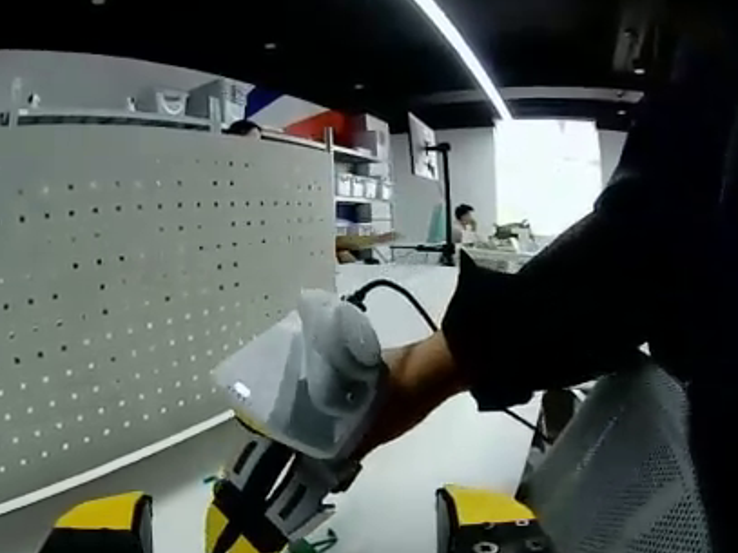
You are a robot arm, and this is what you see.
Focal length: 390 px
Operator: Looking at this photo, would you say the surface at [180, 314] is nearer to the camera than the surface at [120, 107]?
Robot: Yes
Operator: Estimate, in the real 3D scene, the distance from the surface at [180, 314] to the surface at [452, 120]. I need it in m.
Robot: 6.04
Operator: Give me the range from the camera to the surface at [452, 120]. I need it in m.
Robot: 5.65
